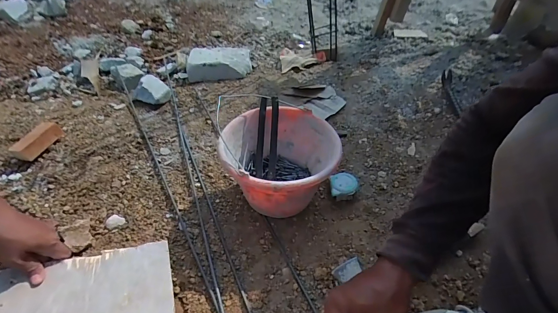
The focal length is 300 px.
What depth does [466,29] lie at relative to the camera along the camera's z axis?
1477mm

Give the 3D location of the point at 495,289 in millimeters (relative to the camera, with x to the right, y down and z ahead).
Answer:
(237, 145, 329)

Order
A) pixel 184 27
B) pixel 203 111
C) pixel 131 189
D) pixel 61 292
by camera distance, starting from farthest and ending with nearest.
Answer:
1. pixel 184 27
2. pixel 203 111
3. pixel 131 189
4. pixel 61 292

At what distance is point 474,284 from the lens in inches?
21.79

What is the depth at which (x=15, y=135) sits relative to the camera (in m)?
0.84

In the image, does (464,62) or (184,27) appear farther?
(184,27)

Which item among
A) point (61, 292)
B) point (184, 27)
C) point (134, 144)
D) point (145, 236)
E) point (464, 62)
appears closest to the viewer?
point (61, 292)

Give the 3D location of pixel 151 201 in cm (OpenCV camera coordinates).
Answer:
(-29.7, 10.4, 70.3)

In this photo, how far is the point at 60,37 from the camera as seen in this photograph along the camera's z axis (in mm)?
1394

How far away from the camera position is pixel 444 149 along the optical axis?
37.5 cm

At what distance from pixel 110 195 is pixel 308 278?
49.2 centimetres

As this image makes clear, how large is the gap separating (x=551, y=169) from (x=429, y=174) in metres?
0.16

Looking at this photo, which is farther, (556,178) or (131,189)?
(131,189)

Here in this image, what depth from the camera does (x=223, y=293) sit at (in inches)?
21.53

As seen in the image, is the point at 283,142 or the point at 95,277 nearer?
the point at 95,277

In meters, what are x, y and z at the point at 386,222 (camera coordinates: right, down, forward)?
(0.233, 0.143, 0.654)

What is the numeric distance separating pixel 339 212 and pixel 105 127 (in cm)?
70.7

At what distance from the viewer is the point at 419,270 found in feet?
1.11

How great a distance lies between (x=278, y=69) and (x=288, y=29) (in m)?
0.34

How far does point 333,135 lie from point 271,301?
33.7cm

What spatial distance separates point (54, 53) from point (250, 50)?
0.84 metres

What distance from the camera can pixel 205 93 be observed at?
3.417 ft

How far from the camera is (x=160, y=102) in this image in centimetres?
93.9
